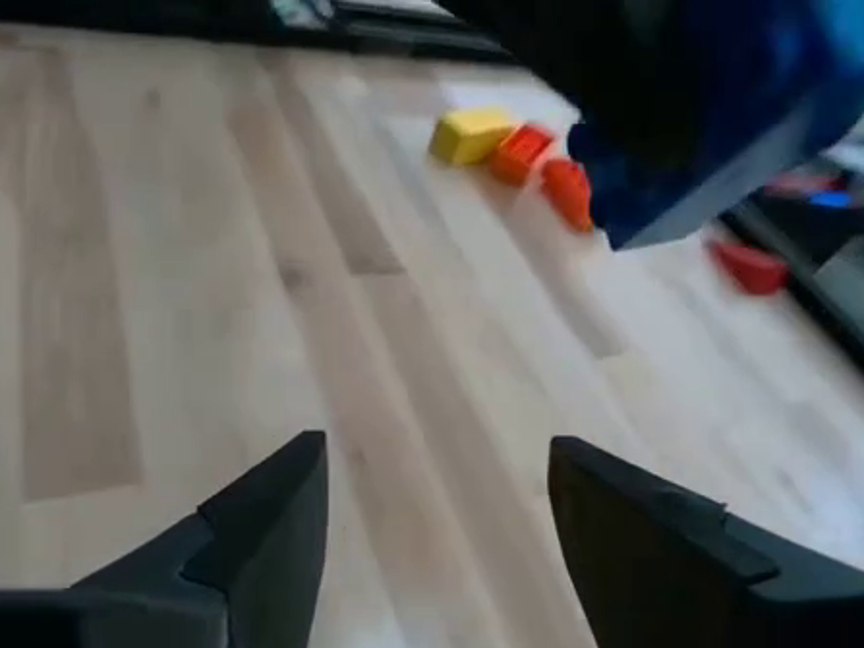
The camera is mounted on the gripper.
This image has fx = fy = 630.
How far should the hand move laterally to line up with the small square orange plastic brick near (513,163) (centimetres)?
8.6 to the right
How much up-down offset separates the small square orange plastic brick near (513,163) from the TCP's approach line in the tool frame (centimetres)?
1.7 up
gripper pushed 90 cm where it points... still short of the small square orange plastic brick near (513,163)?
No.
